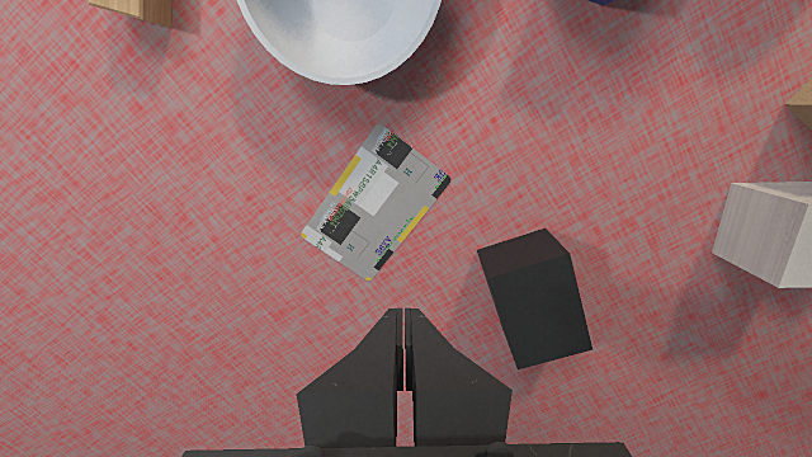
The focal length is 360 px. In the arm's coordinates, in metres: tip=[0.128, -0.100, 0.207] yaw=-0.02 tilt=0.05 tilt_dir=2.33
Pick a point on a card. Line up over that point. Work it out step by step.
Card: pixel (376, 203)
Where the gripper would land: (409, 218)
Error right in the image ≈ -0.020 m
Error up in the image ≈ 0.009 m
Image right, in the arm's axes = (cos(yaw), sin(yaw)) = (cos(-0.02), sin(-0.02)) = (1.000, -0.020)
Image up, in the arm's axes = (-sin(yaw), cos(yaw)) = (0.020, 1.000)
Move = error right · image right + error up · image up = -0.020 · (1.000, -0.020) + 0.009 · (0.020, 1.000) = (-0.020, 0.009) m
Goal = tip + move = (0.128, -0.100) + (-0.020, 0.009) = (0.108, -0.091) m
Distance to move = √((-0.020)² + 0.009²) = 0.022 m
Lined up before the move (within 0.02 m)? 0.022 ≥ 0.02, so no
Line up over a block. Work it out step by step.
Block: pixel (536, 297)
Where the gripper would land: (409, 218)
Error right in the image ≈ 0.069 m
Error up in the image ≈ -0.034 m
Image right, in the arm's axes = (cos(yaw), sin(yaw)) = (cos(-0.02), sin(-0.02)) = (1.000, -0.020)
Image up, in the arm's axes = (-sin(yaw), cos(yaw)) = (0.020, 1.000)
Move = error right · image right + error up · image up = 0.069 · (1.000, -0.020) + (-0.034) · (0.020, 1.000) = (0.068, -0.035) m
Goal = tip + move = (0.128, -0.100) + (0.068, -0.035) = (0.196, -0.135) m
Distance to move = √(0.068² + (-0.035)²) = 0.076 m
Lined up before the move (within 0.02 m)? 0.076 ≥ 0.02, so no
